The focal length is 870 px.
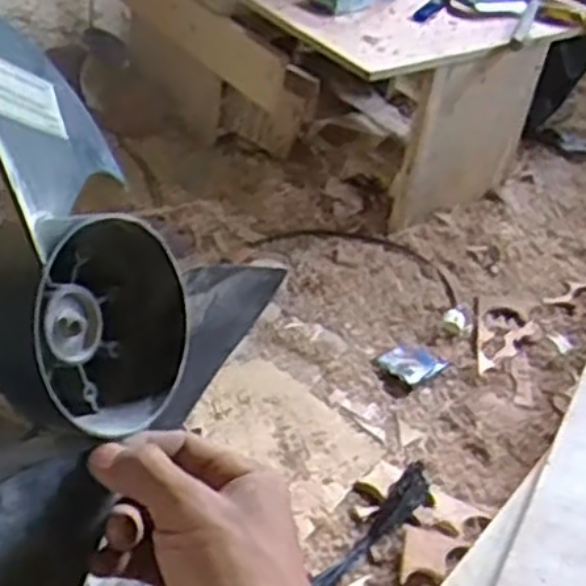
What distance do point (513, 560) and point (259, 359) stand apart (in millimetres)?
465

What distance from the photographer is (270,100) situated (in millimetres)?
1542

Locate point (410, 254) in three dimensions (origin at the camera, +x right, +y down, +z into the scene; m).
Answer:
(0.198, -0.065, 1.469)

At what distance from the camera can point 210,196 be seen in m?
1.557

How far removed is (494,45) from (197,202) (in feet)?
1.842

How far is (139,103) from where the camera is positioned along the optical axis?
1789 millimetres

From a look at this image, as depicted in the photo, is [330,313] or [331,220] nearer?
[330,313]

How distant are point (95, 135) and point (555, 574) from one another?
2.288 ft

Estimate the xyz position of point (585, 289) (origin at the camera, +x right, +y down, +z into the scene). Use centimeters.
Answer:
(48.0, -0.5, 143.7)

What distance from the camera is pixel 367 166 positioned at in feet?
5.401

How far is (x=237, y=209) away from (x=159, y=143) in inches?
11.27

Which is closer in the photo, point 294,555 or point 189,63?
point 294,555

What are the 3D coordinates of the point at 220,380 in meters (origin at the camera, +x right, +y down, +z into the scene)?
(-0.100, 0.120, 1.195)

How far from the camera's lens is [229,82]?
5.297 ft

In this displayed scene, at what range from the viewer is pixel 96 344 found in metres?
0.414

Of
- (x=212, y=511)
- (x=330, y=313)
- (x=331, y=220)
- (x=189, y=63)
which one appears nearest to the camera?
(x=212, y=511)

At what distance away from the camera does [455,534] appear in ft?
3.376

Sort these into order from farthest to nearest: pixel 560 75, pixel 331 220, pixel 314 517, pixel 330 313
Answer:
pixel 560 75, pixel 331 220, pixel 330 313, pixel 314 517

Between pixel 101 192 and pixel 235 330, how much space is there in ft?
3.602

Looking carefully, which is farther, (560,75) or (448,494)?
(560,75)

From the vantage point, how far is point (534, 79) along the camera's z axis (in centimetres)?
156.6

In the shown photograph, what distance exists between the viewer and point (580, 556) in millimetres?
955

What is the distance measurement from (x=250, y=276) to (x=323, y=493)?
630mm
